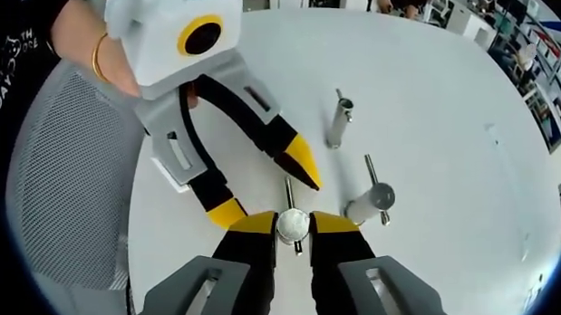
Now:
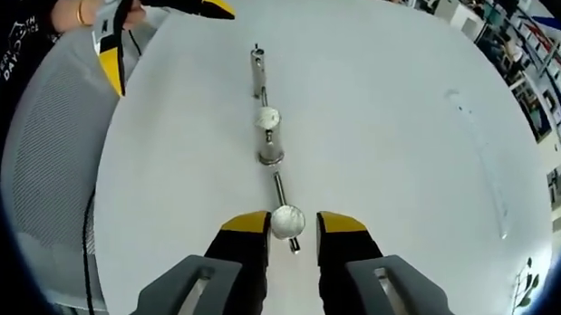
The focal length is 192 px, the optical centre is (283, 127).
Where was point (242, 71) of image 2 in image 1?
[304, 111]
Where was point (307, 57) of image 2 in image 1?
[369, 94]
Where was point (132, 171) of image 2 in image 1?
[178, 233]
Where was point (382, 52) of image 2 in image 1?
[430, 86]
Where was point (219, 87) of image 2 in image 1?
hidden
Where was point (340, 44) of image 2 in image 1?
[394, 78]
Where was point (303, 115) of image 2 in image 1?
[378, 167]
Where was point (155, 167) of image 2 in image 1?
[211, 232]
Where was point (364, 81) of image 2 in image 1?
[424, 123]
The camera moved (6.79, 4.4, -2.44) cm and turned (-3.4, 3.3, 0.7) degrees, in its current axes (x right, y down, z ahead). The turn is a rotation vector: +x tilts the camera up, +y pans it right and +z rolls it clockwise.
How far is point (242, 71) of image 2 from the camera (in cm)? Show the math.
Match in image 1: (304, 111)
Lens distortion: small
Without the rotation = (304, 111) rotated by (3.4, -3.3, -0.7) degrees = (293, 99)
Disparity in x = 293 - 242 = 51 px
Pixels from centre = 293 - 283 = 10 px
Depth = (focal length · move right - pixels from centre · move ahead) / disparity = (192 · 6.79 - 10 · (-2.44)) / 51 = (1303.68 - (-24.4)) / 51 = 1328.08 / 51 = 26.0 cm
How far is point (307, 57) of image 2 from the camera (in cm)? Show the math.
Match in image 1: (369, 94)
Lens distortion: too large to triangulate
Depth by eye ≈ 27.4 cm
